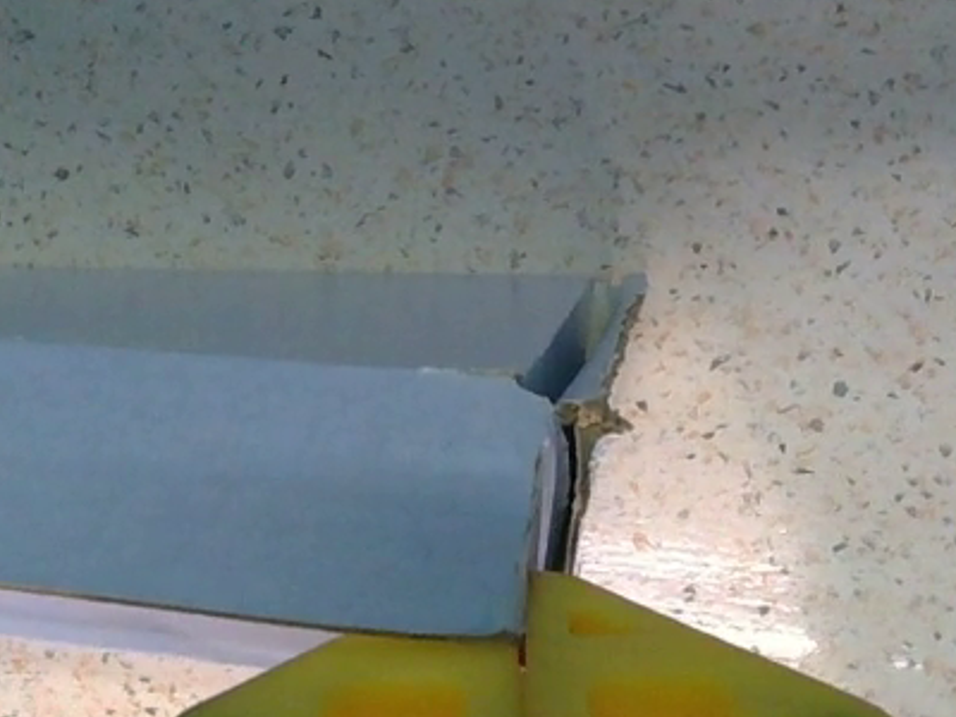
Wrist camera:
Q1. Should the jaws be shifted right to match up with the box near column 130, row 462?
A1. no

